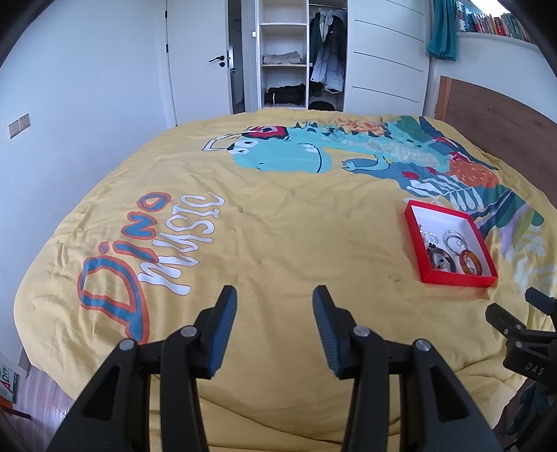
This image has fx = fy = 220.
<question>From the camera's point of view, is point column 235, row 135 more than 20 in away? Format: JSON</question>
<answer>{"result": true}</answer>
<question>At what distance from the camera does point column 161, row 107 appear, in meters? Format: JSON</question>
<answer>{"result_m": 1.91}</answer>
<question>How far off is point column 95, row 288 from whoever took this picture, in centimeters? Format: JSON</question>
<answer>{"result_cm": 28}</answer>
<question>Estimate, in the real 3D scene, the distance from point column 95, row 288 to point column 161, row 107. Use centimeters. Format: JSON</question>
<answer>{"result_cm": 241}</answer>
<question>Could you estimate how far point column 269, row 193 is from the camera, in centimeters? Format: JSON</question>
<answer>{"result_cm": 51}</answer>
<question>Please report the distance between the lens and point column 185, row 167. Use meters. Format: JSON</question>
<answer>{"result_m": 0.62}</answer>
